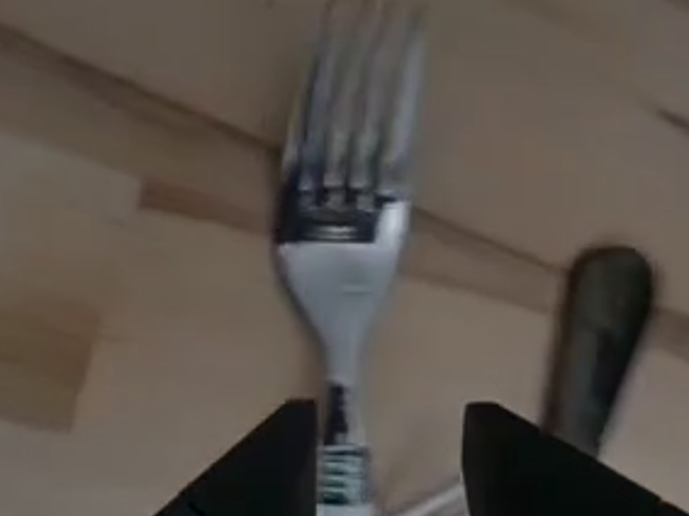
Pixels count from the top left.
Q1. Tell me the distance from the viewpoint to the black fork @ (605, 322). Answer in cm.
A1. The range from the camera to the black fork @ (605, 322) is 16.3cm.

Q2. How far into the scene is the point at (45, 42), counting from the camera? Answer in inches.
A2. Seen from the camera, the point at (45, 42) lies at a depth of 5.0in.

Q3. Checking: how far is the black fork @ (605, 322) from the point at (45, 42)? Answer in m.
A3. Measured point to point, the black fork @ (605, 322) and the point at (45, 42) are 0.118m apart.

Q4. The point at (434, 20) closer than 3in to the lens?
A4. no

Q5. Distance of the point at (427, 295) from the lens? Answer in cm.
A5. From the viewpoint of this photo, the point at (427, 295) is 15.1cm away.

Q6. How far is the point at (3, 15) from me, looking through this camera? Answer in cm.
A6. The depth of the point at (3, 15) is 12.5cm.

